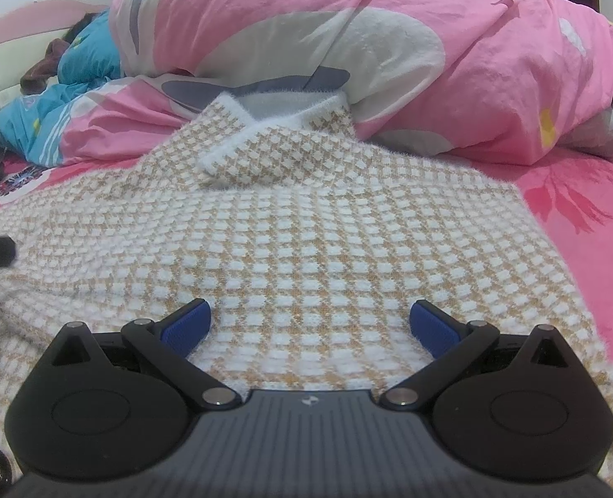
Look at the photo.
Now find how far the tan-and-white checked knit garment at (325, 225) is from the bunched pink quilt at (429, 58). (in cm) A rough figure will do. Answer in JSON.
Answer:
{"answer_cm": 19}
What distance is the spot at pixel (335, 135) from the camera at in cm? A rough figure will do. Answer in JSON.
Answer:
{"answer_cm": 29}
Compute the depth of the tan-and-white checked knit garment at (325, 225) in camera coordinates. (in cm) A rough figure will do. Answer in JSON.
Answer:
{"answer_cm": 18}
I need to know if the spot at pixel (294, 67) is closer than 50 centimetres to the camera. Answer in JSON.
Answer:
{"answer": true}
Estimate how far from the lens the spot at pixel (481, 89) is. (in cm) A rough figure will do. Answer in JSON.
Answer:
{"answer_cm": 23}
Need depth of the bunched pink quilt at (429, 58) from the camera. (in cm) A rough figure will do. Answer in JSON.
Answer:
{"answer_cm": 23}
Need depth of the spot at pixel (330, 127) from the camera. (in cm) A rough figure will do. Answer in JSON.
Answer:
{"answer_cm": 28}
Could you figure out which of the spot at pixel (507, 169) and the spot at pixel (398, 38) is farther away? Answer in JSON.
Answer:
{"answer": "spot at pixel (507, 169)"}
